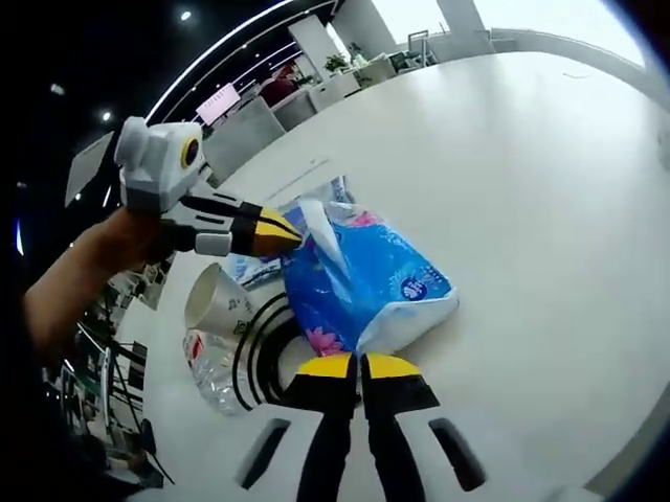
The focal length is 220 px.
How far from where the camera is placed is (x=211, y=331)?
17.7 centimetres

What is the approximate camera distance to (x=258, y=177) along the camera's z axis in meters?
0.635

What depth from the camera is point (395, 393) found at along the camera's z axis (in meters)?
0.073

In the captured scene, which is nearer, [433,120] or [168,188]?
[168,188]

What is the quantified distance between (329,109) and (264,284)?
880mm

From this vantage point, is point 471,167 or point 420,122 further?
point 420,122

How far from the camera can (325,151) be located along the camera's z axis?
47.3cm

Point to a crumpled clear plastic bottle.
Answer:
(209,377)

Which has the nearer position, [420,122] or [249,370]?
[249,370]

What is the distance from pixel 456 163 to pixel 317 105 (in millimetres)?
1237

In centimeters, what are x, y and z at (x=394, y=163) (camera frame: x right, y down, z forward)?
(6.2, -13.7, 30.7)

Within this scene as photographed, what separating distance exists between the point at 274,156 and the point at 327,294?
70.2cm

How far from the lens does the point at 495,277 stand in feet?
0.495

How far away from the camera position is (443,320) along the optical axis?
0.149m

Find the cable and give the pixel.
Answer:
(263, 349)

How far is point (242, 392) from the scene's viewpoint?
186mm

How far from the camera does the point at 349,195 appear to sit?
1.011 ft

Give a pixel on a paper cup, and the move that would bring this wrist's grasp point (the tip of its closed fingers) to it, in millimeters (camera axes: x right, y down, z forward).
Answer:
[215,304], offset (-140, -9, 46)

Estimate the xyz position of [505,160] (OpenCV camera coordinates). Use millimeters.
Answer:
(192, -120, 212)

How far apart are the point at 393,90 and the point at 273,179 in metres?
0.530
